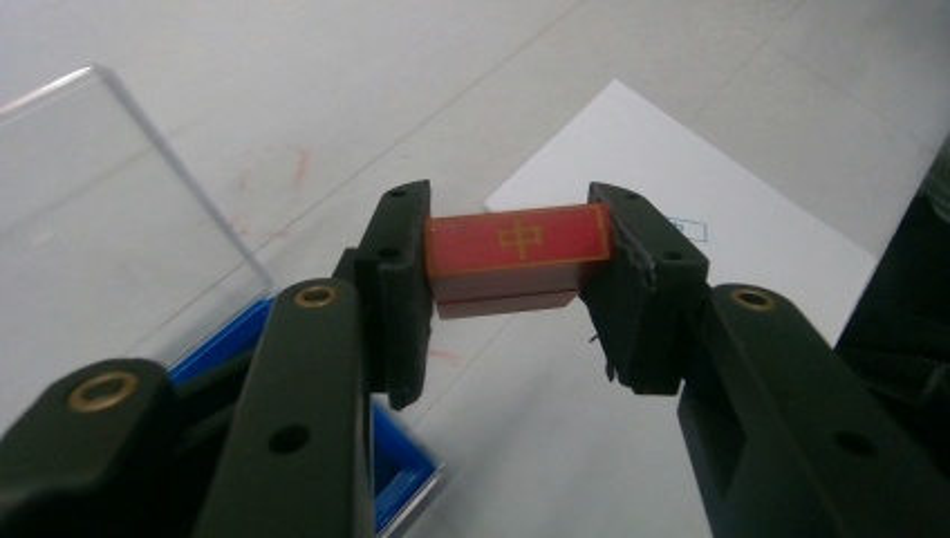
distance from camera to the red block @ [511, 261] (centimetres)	9.1
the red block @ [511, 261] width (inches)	1.4
